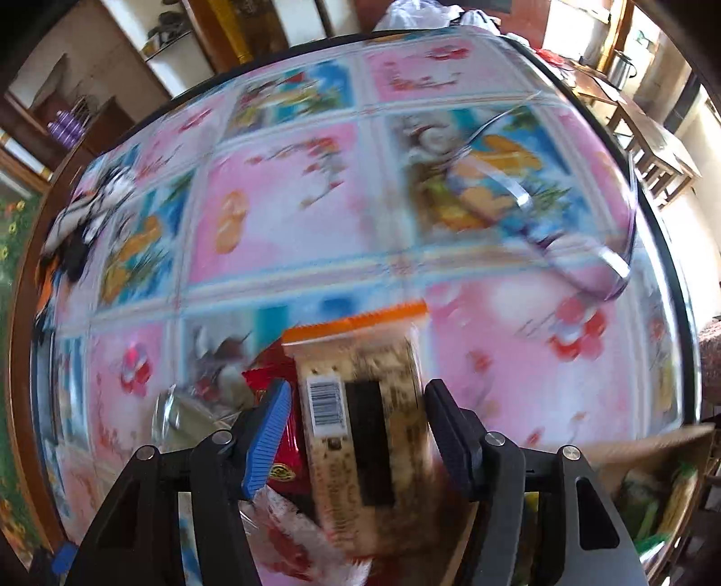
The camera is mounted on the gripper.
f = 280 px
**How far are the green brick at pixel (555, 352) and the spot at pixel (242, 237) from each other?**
I'd need a view that shows the green brick, and this one doesn't.

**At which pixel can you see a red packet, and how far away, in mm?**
(291, 449), 108 mm

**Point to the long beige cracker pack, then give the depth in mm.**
(365, 432), 104 mm

